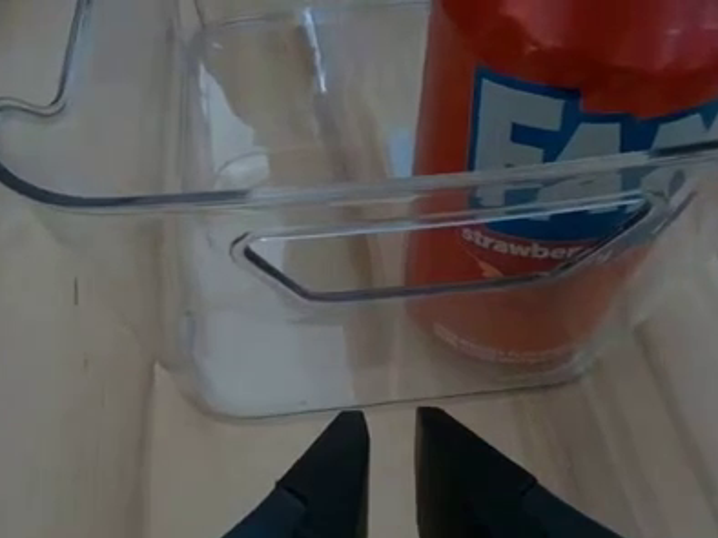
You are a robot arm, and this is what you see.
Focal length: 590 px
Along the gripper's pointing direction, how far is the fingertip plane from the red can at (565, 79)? The fingertips would come level with the red can at (565, 79) after a forward move of 22 mm.
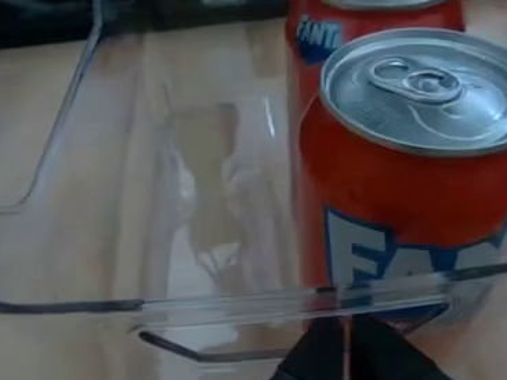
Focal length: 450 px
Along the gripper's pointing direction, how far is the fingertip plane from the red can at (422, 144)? The fingertips would come level with the red can at (422, 144) after a forward move of 12 mm.
